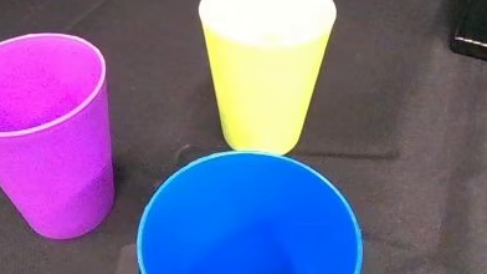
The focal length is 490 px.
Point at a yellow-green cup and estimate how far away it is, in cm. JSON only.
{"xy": [266, 24], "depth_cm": 26.1}
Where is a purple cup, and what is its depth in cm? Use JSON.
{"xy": [26, 102], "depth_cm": 23.1}
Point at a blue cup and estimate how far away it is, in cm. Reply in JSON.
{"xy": [250, 239], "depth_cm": 18.1}
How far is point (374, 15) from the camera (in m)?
0.375
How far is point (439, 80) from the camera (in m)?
0.316
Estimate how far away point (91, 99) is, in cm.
18.3
